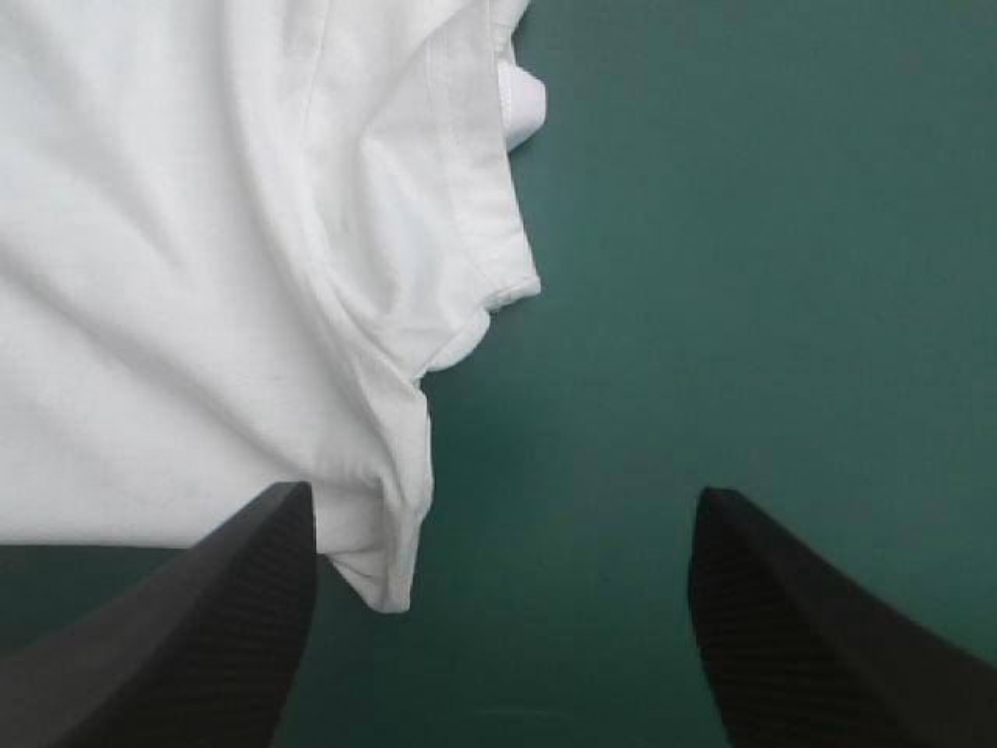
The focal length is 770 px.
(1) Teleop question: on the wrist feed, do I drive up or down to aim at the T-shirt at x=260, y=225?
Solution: up
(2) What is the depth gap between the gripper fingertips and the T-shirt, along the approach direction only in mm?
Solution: roughly 152 millimeters
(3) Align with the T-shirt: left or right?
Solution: left
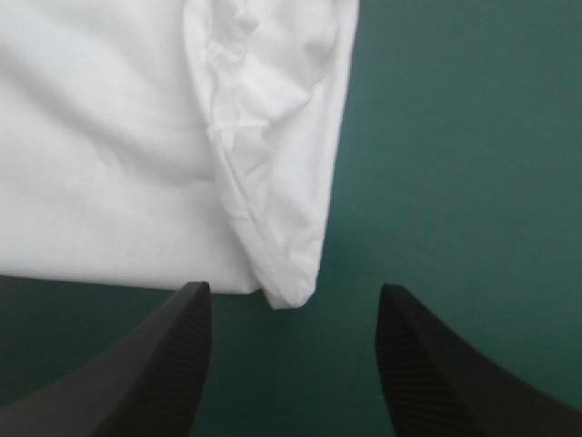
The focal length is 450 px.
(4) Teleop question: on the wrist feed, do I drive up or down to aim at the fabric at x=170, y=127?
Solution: up
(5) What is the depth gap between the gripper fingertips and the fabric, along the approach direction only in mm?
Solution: roughly 114 millimeters
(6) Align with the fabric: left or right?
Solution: left
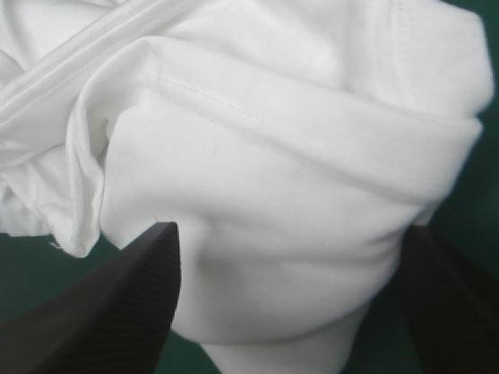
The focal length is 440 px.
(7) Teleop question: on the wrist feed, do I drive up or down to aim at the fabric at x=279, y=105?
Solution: up
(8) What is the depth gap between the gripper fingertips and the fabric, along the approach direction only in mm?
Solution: roughly 19 millimeters
